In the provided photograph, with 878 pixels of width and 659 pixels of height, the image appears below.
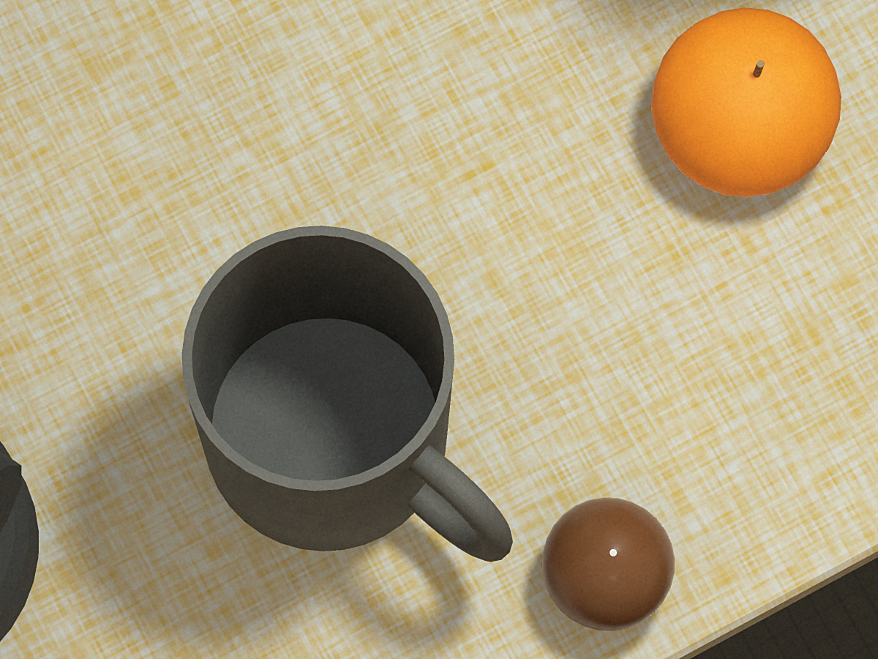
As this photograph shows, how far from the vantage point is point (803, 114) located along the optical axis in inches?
36.70

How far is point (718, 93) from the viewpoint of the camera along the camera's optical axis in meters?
0.930

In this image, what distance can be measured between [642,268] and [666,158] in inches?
1.57

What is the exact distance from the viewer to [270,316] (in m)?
0.942

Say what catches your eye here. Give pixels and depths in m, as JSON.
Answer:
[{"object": "mug", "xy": [331, 395], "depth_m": 0.956}]

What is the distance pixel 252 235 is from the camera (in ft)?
3.194

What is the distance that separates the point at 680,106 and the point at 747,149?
2.6 cm

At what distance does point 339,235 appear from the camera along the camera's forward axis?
0.865 meters

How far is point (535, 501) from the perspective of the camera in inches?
37.52

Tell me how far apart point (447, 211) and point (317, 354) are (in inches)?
2.64

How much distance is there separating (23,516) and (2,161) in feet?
0.438

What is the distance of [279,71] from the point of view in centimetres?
98.8

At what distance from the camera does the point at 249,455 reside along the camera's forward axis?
0.951 m

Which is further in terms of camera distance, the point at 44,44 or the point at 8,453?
the point at 44,44

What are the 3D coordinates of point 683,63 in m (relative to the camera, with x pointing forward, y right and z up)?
(0.940, 0.080, 0.087)

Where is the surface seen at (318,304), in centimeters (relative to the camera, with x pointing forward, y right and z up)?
(94.5, -4.0, 0.8)
